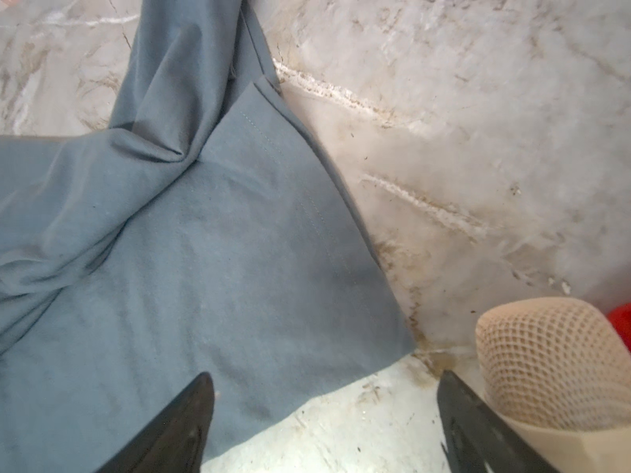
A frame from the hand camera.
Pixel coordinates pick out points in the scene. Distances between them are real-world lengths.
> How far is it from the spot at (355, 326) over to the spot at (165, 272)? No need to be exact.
13 centimetres
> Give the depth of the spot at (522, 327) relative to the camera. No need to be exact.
9 centimetres
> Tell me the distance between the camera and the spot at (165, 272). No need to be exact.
19 centimetres
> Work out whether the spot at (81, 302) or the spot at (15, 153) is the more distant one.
the spot at (15, 153)
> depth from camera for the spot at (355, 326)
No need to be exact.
14 centimetres
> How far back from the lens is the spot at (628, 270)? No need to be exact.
11 centimetres
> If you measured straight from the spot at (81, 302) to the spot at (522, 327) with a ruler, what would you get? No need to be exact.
27 centimetres
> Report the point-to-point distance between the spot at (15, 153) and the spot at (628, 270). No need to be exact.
45 centimetres
